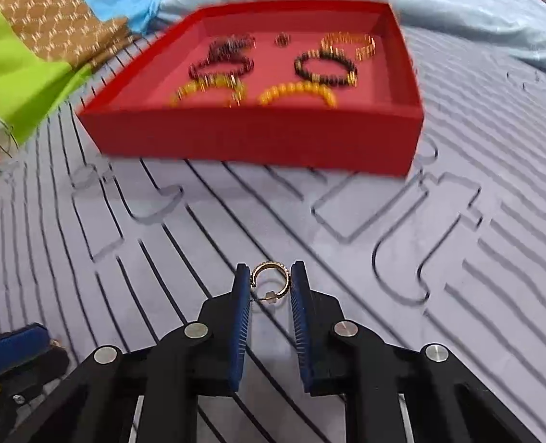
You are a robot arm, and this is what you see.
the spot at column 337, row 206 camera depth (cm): 16.6
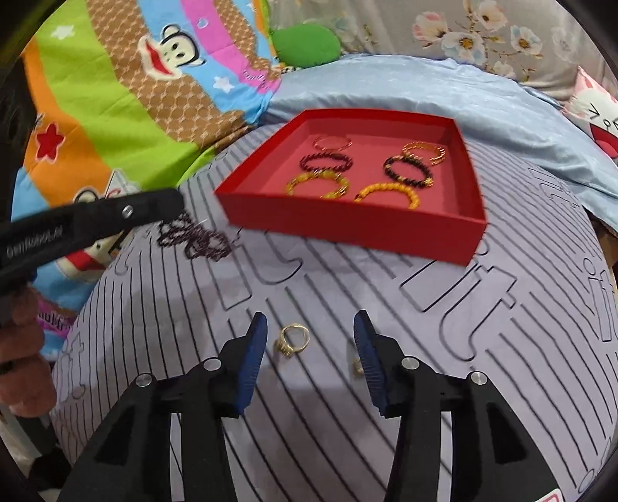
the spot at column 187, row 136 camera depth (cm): 40.5
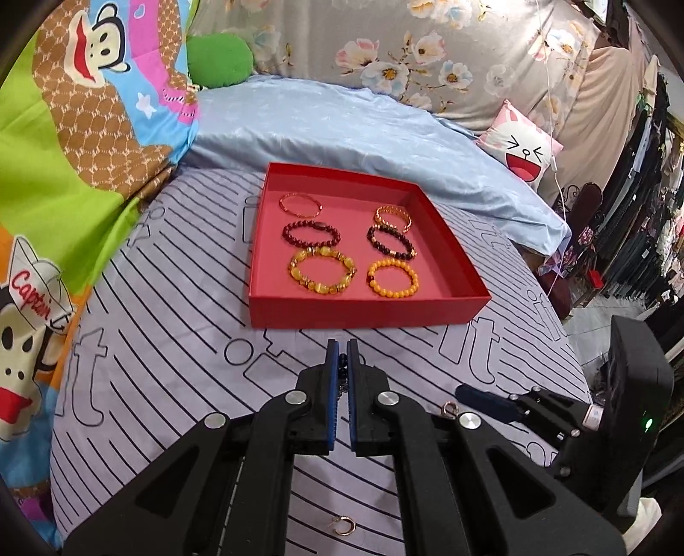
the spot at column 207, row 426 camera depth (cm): 6.3
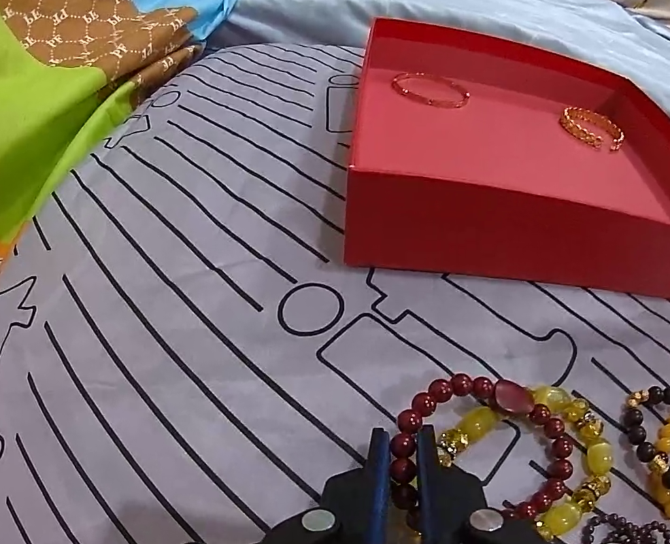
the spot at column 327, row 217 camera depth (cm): 19.9
